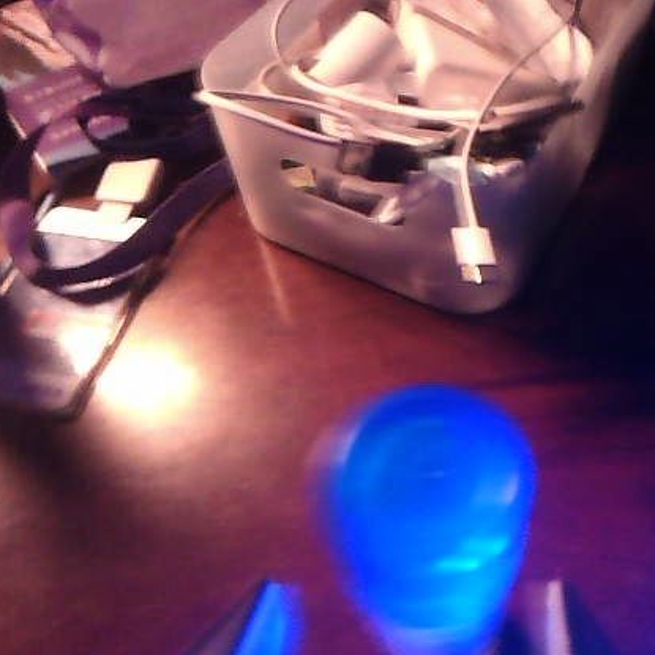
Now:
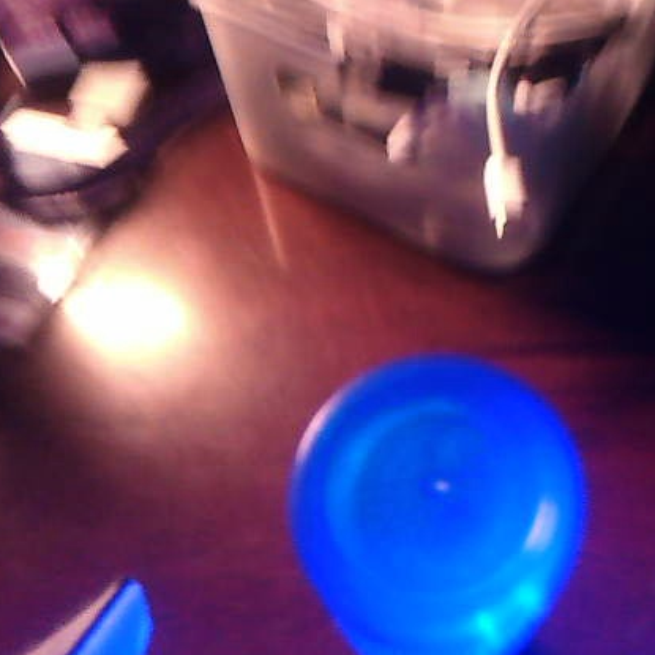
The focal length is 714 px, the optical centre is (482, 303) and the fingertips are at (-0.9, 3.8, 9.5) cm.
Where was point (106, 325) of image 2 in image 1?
[141, 389]
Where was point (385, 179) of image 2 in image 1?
[377, 245]
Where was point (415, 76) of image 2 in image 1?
[397, 160]
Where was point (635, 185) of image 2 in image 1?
[598, 231]
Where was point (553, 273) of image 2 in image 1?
[527, 313]
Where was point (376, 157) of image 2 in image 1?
[368, 227]
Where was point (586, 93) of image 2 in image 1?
[541, 165]
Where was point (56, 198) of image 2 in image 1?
[90, 283]
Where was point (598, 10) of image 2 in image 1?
[546, 98]
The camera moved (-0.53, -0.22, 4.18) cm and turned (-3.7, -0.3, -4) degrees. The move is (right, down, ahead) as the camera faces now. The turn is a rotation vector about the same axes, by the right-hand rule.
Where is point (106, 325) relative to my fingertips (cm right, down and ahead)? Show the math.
Match in image 1: (141, 389)
Lens distortion: small
With the camera's turn undone = (141, 389) rotated by (3.7, 0.3, 4) degrees = (144, 319)
Disparity in x = 144 - 106 = 38 px
Pixels from centre = 144 - 482 = -338 px
Depth = (focal length · move right - pixels from centre · move ahead) / disparity = (714 · (-0.53) - (-338) · 4.18) / 38 = (-378.42 - (-1412.84)) / 38 = 1034.42 / 38 = 27.2 cm
Right of the camera ≈ -14.2 cm
Down from the camera ≈ 0.8 cm
From the fingertips = (right, down, depth) - fingertips = (-14.2, 0.8, 27.2) - (-0.9, 3.8, 9.5) = (-13.3, -3.0, 17.7) cm
Would the fingertips close on that exact spot? no
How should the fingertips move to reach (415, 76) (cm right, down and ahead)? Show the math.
Match in image 1: (397, 160)
Lens distortion: small
With the camera's turn undone = (397, 160) rotated by (3.7, 0.3, 4) degrees = (411, 106)
Disparity in y = 106 - 76 = 30 px
Pixels from centre = 106 - 303 = -197 px
Depth = (focal length · move down - pixels from centre · move ahead) / disparity = (714 · (-0.22) - (-197) · 4.18) / 30 = (-157.08 - (-823.46)) / 30 = 666.38 / 30 = 22.2 cm
Right of the camera = (x - centre x) · depth / focal length = (415 - 482) · 22.2 / 714 = -2.1 cm
Down from the camera = (y - centre y) · depth / focal length = (76 - 303) · 22.2 / 714 = -7.1 cm
From the fingertips = (right, down, depth) - fingertips = (-2.1, -7.1, 22.2) - (-0.9, 3.8, 9.5) = (-1.2, -10.9, 12.7) cm
Would the fingertips close on that exact spot? no
